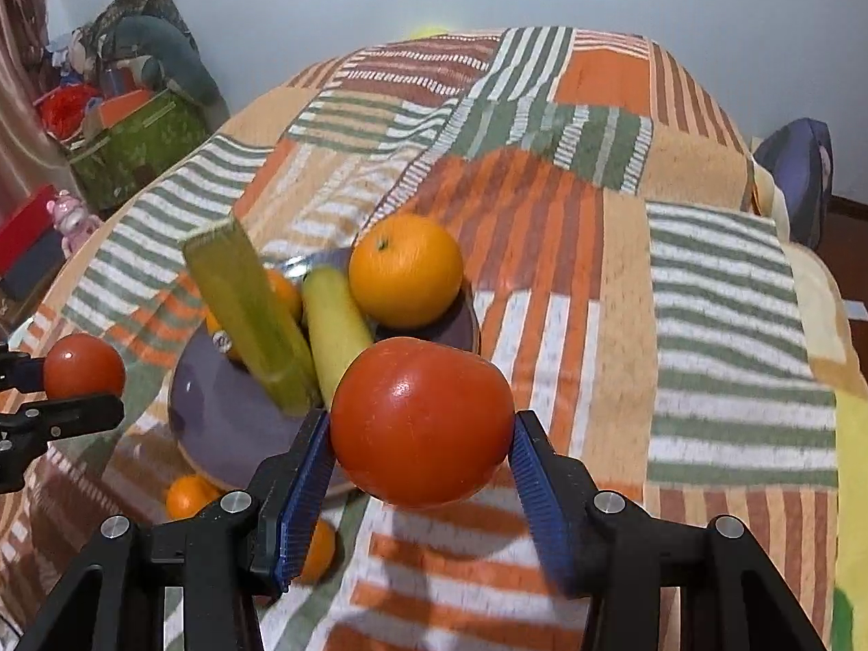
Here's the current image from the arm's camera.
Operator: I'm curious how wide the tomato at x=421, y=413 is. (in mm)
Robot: I'd put it at 49 millimetres.
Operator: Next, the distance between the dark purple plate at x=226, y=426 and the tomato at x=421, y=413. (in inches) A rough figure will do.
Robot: roughly 7 inches
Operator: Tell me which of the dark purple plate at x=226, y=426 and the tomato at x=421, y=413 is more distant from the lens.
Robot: The farther one is the dark purple plate.
